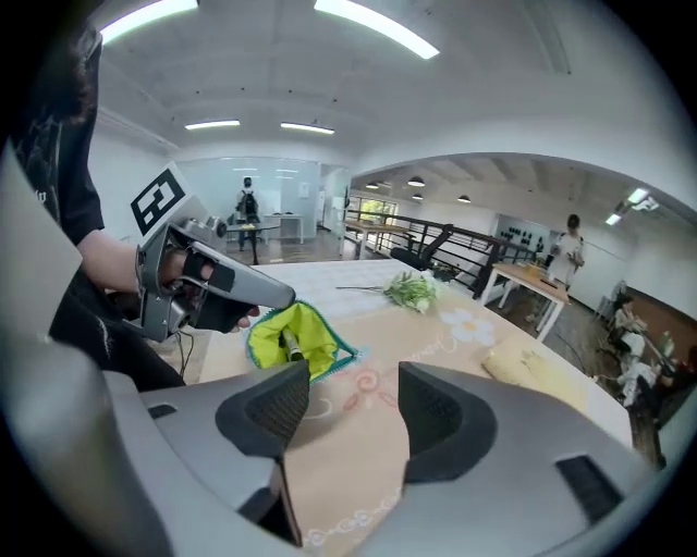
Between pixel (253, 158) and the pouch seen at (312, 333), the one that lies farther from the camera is pixel (253, 158).
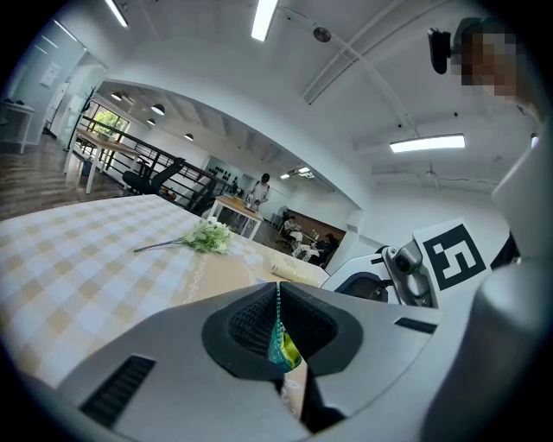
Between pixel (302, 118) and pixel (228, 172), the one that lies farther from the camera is pixel (228, 172).
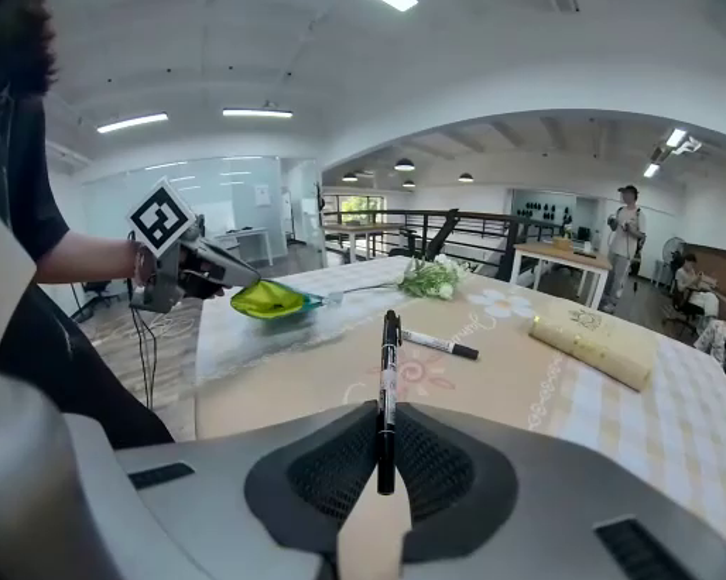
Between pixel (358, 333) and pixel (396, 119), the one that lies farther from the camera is pixel (396, 119).
